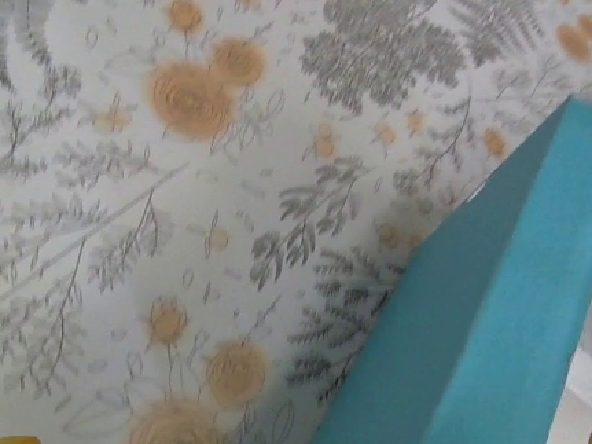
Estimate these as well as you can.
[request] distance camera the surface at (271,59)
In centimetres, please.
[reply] approx. 32.1 cm
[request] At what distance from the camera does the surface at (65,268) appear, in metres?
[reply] approx. 0.226 m
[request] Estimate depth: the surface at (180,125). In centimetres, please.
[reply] approx. 27.8 cm
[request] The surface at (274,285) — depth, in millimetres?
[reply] approx. 263 mm
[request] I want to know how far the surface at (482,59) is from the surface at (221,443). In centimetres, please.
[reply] approx. 33.4 cm
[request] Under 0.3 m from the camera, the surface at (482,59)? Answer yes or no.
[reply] no
